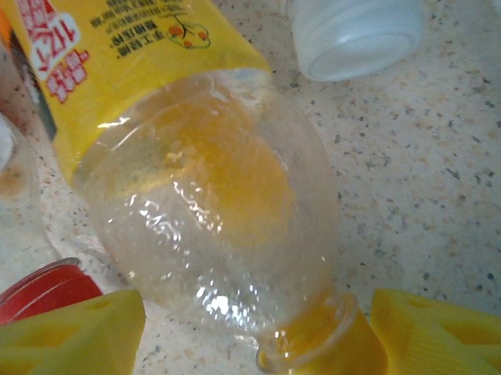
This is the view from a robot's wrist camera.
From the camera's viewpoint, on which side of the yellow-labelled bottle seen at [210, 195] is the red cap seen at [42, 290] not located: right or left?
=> right
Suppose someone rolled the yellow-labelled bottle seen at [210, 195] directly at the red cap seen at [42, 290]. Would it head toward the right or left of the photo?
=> left
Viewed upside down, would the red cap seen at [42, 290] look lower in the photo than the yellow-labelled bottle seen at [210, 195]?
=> no
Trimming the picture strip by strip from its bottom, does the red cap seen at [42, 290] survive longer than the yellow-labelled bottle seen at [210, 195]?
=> no
